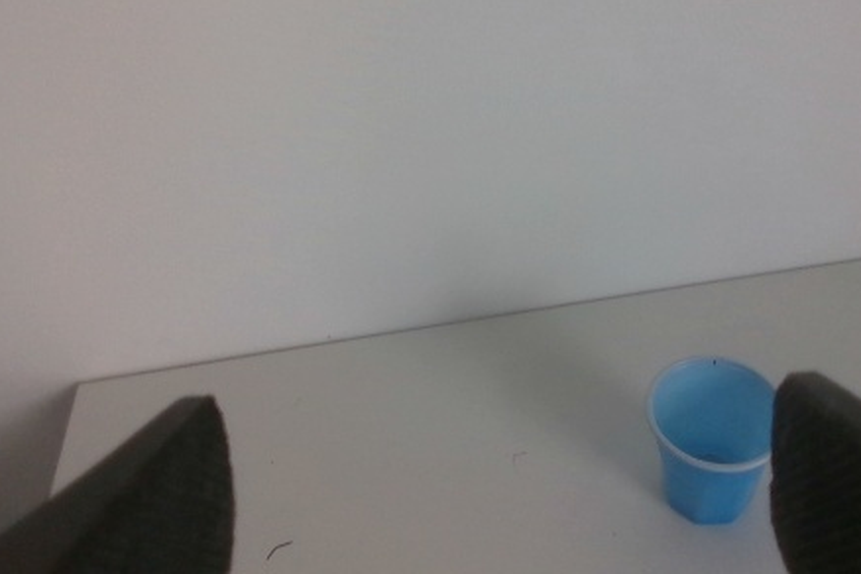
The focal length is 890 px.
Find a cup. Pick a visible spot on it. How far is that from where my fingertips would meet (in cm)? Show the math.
Where the fingertips would meet: pixel (519, 438), depth ≈ 11.9 cm
Cup: pixel (712, 443), depth ≈ 50.9 cm
Forward = object depth − fingertip depth = 50.9 − 11.9 = 39.0 cm
Right of the fingertips ≈ 12.3 cm
Down from the fingertips ≈ 9.6 cm
Distance = √(forward² + right² + down²) = √(39.0² + 12.3² + 9.6²) = 42.0 cm
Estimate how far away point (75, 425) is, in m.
0.61
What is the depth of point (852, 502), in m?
0.10
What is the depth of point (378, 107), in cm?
51.6
